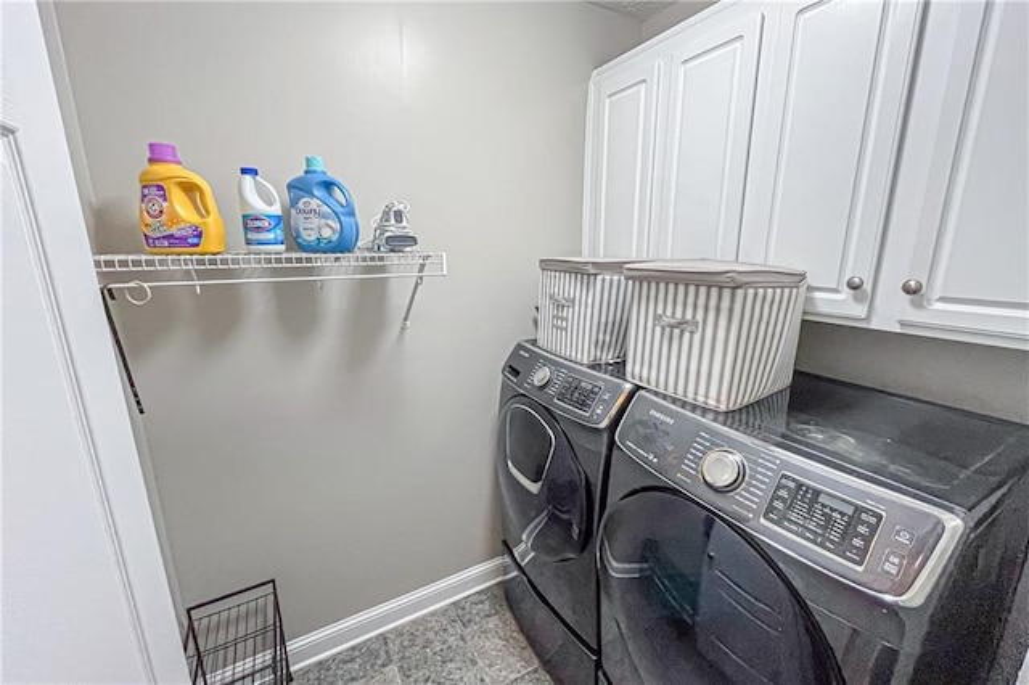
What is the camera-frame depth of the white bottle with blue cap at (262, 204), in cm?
105.4
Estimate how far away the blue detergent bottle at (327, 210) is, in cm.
111.2
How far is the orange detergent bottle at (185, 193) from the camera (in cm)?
96.1
